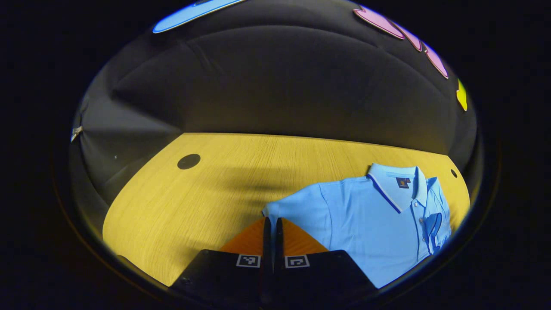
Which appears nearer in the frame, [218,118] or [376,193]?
[376,193]

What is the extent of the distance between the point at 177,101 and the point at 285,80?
0.24 metres

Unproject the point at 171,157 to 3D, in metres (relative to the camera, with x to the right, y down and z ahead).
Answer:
(-0.231, -0.002, 0.237)

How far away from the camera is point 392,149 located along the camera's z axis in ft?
0.90

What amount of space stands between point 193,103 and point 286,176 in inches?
10.08

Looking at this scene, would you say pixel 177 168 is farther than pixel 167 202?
Yes

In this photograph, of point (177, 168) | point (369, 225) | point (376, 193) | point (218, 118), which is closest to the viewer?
point (369, 225)

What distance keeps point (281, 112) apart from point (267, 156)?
0.10 metres

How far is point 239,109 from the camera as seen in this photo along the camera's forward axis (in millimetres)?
252

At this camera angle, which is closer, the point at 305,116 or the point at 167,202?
the point at 167,202

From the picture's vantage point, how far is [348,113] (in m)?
0.23

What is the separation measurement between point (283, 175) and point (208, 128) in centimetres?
22.8

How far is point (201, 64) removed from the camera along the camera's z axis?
0.16 m

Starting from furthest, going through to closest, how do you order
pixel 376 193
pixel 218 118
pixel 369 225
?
pixel 218 118 → pixel 376 193 → pixel 369 225

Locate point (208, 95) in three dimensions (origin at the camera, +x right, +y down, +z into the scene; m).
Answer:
(-0.135, -0.137, 0.221)

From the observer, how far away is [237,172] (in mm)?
217

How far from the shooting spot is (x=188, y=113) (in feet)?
0.85

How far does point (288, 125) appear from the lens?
278mm

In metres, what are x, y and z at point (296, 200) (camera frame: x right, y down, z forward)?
(0.024, 0.064, 0.175)

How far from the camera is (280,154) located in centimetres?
26.0

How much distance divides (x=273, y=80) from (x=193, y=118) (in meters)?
0.21

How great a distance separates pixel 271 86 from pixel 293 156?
0.15 metres

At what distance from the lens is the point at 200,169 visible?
215mm
